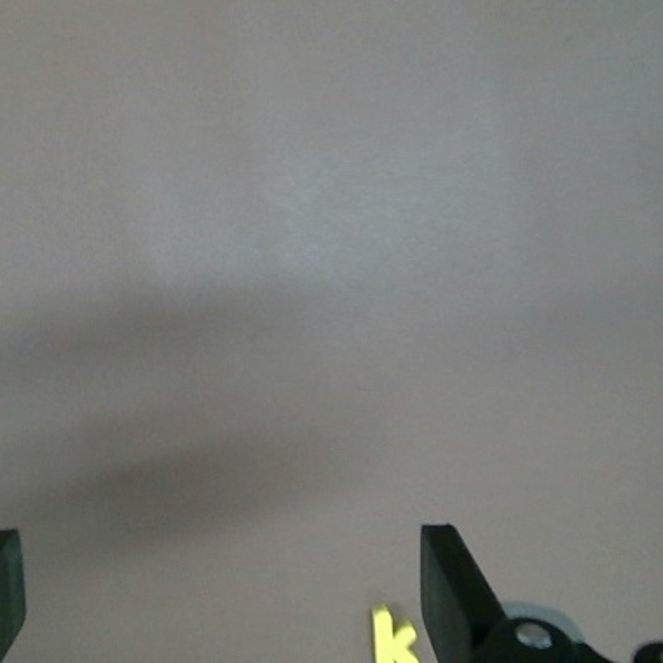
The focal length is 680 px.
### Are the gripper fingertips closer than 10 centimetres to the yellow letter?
no

